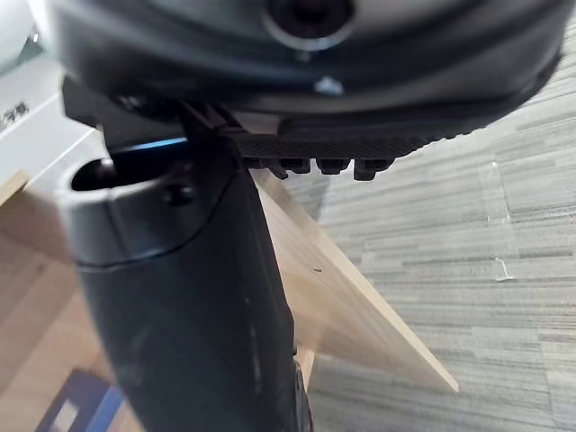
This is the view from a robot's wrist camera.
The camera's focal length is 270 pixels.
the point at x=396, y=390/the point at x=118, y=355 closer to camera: point at x=118, y=355
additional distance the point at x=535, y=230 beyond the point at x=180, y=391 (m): 0.758
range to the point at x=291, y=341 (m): 0.078
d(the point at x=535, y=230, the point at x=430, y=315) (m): 0.407
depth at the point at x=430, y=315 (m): 0.832
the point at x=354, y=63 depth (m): 0.041
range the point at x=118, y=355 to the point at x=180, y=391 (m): 0.016
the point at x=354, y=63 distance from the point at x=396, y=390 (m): 0.918
